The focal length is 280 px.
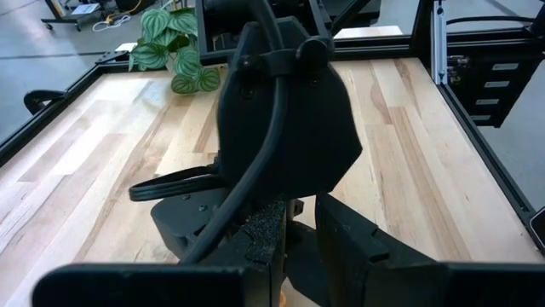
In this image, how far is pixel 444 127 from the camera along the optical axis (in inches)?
16.10

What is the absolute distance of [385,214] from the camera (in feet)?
1.029

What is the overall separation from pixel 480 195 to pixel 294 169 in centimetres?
31.3

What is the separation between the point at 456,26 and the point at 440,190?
1.585ft

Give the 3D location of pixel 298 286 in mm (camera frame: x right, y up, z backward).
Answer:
(14, -80, -169)

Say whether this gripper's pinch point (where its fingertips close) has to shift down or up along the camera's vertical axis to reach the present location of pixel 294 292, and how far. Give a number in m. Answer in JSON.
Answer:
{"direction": "down", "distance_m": 0.110}

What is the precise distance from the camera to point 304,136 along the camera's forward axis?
0.367 ft

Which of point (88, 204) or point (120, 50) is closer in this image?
point (88, 204)

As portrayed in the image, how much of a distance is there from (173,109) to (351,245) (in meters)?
0.507

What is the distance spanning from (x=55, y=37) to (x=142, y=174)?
4.704m

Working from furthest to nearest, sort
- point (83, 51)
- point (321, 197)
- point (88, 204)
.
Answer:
point (83, 51) → point (88, 204) → point (321, 197)

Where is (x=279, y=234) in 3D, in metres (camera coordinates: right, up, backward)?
(0.001, -0.021, -0.075)

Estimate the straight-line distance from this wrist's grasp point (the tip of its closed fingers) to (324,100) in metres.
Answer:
0.042

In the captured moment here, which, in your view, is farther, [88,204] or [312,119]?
[88,204]

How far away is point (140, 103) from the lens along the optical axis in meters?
0.546

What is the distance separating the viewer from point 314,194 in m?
0.117

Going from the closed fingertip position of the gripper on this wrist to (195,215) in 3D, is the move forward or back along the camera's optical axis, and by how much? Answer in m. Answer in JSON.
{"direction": "forward", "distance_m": 0.048}

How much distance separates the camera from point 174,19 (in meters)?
0.508

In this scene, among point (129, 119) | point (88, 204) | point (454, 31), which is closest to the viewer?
point (88, 204)

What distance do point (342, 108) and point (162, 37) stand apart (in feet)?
1.637

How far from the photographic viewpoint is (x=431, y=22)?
0.511 m

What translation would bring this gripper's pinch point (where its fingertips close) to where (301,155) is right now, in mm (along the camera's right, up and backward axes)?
(1, 19, -4)

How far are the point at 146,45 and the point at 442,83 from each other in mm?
546

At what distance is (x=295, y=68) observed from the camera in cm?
10.6

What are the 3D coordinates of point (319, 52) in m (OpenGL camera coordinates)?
(0.017, 0.039, -0.104)

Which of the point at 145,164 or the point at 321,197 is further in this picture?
the point at 145,164

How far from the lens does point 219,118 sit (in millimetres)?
107
